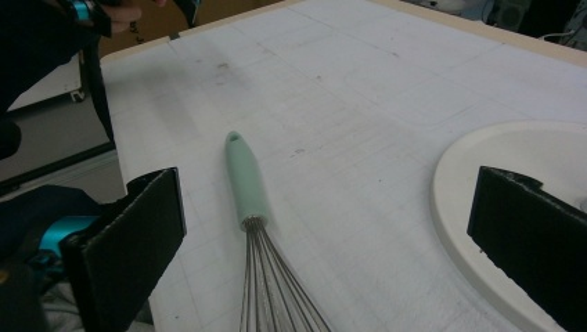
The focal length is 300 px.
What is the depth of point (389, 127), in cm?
30.5
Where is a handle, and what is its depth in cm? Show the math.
Pixel: (244, 181)
Edge pixels: (228, 180), (259, 173)
Size in pixels = sqrt((259 - 228)^2 + (180 - 173)^2) = 32 px
Actual size ≈ 2.7 cm
Distance = focal length * actual size / size in pixels = 300 * 2.7 / 32 = 25.3 cm
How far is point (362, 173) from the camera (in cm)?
26.5
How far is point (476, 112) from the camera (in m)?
0.308
